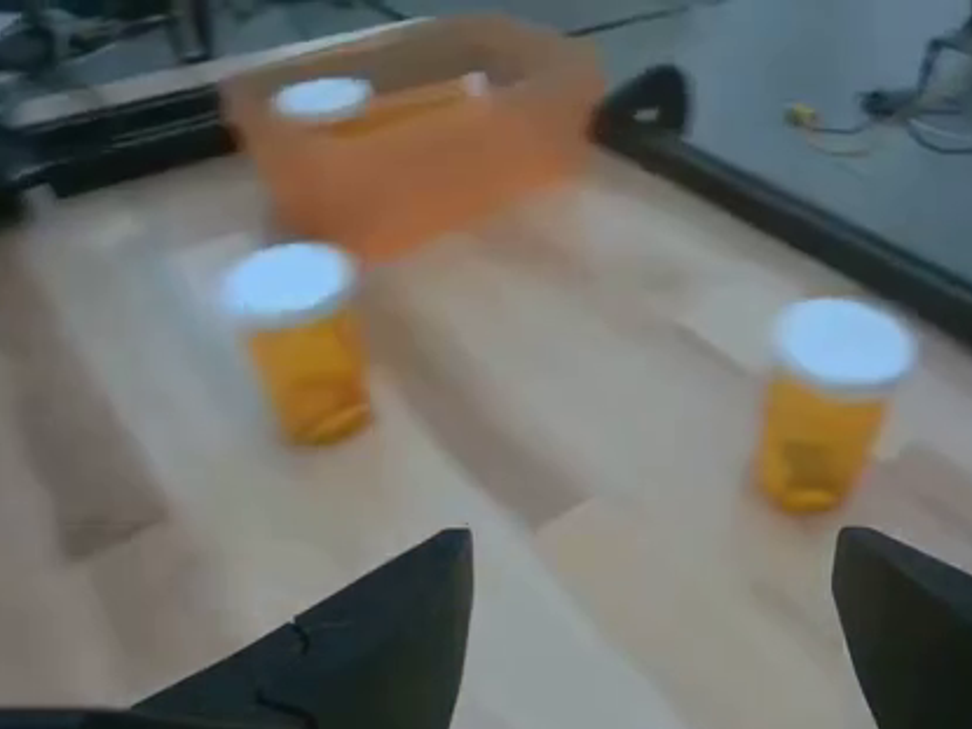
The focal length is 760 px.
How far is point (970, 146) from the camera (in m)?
2.674
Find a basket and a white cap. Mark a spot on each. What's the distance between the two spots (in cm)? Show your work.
Basket: pixel (436, 186), depth ≈ 39.8 cm
White cap: pixel (319, 101), depth ≈ 38.0 cm
Gap in the image plane ≈ 6.8 cm
Depth gap = 39.8 − 38.0 = 1.8 cm
Total distance = √(gap in the image plane² + depth gap²) = √(6.8² + 1.8²) = 7.0 cm
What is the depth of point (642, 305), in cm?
37.3
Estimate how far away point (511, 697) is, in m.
0.225
